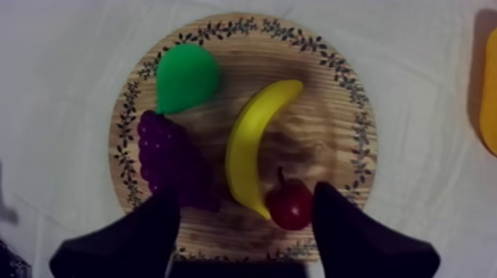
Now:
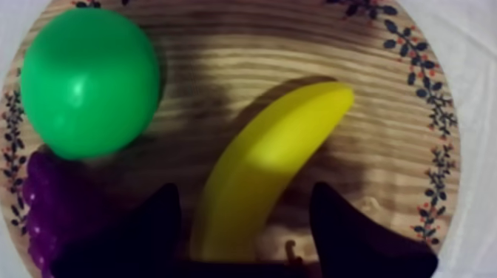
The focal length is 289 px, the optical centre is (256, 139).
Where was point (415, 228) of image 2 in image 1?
[351, 161]
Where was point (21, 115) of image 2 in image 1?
[137, 94]
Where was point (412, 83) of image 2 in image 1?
[337, 80]
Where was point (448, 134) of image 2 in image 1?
[363, 105]
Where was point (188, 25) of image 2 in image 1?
[229, 56]
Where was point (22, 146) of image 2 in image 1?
[134, 111]
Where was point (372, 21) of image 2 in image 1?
[313, 52]
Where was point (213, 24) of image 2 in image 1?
[240, 56]
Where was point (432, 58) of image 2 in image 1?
[348, 66]
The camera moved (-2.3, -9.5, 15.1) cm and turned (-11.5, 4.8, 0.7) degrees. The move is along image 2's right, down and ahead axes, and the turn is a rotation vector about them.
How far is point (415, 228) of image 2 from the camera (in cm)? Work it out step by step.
Match in image 1: (351, 161)
Lens distortion: too large to triangulate
Depth by eye ≈ 15.7 cm
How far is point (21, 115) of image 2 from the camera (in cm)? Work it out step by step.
Match in image 1: (137, 94)
Lens distortion: too large to triangulate
Depth by eye ≈ 12.9 cm
